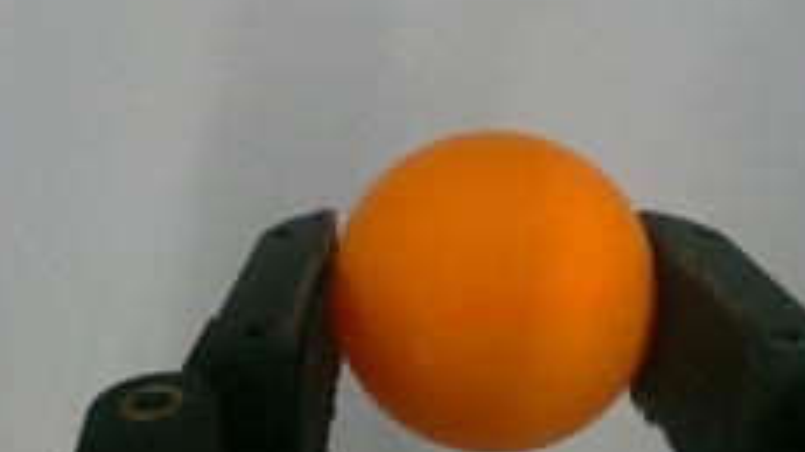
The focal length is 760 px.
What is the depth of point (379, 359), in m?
0.080
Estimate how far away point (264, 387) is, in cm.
6.5
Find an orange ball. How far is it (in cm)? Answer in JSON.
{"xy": [495, 292], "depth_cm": 7.5}
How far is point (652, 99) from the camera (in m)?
0.265
